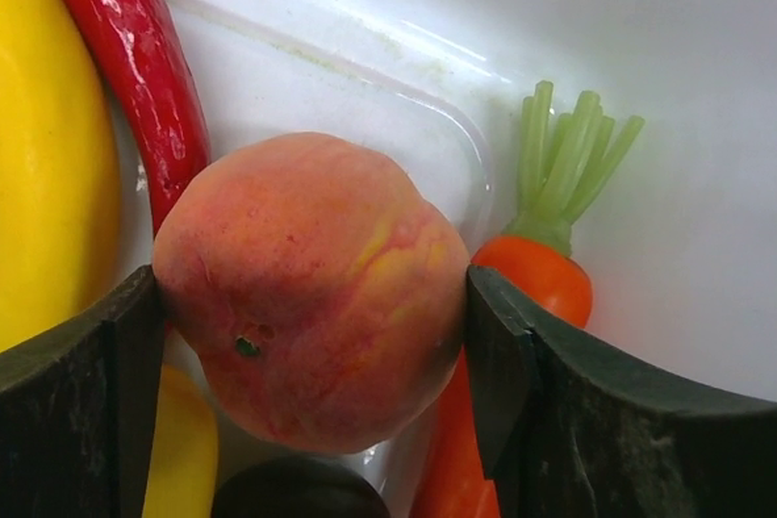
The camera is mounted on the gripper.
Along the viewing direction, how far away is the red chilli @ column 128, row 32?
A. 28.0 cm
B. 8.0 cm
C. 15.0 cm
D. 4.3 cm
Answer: C
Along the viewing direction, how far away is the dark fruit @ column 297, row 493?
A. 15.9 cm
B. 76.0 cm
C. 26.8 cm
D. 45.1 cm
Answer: A
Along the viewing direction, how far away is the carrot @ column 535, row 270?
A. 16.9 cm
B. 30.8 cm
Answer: A
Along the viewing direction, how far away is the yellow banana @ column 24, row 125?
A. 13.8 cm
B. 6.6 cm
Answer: A
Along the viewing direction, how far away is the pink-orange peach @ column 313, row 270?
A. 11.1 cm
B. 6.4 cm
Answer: A
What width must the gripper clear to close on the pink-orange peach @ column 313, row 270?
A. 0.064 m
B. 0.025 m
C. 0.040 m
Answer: A
